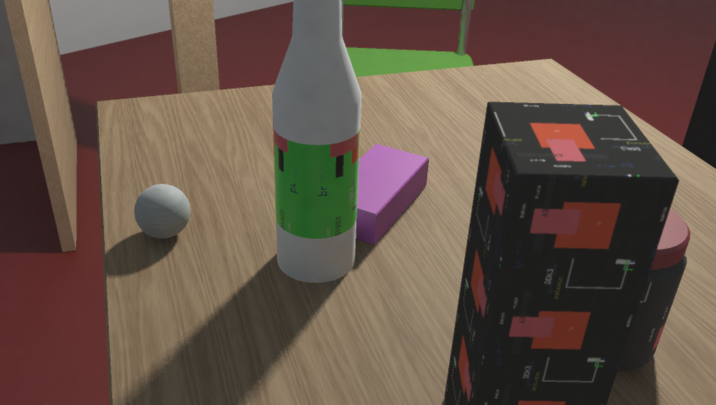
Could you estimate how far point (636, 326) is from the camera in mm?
429

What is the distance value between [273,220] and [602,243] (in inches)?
13.63

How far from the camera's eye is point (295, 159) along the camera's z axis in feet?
1.540

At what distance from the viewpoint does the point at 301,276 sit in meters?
0.521

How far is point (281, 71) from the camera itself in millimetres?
458

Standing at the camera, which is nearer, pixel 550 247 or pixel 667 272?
pixel 550 247

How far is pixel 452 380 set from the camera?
0.404 meters

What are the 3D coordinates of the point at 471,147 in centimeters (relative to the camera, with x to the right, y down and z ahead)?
(11.5, -5.6, 71.4)

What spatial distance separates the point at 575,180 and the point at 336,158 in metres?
0.222

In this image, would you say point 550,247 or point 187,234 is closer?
point 550,247

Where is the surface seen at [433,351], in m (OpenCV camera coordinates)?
(0.050, 0.098, 0.467)

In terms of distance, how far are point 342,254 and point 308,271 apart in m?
0.028

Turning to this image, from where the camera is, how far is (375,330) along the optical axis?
0.482m

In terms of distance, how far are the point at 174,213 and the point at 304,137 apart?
0.469ft

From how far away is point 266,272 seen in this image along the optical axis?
53.0cm

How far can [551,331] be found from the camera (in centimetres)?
31.4

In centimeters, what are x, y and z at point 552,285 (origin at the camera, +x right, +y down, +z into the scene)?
(8.3, 3.5, 30.0)

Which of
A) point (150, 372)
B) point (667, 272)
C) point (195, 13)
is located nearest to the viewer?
point (667, 272)

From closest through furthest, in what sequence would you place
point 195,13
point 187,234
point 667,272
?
point 667,272 → point 187,234 → point 195,13

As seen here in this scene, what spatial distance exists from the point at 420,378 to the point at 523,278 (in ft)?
0.561

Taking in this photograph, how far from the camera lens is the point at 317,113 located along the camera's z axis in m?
0.449

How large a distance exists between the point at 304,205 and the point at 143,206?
5.36 inches
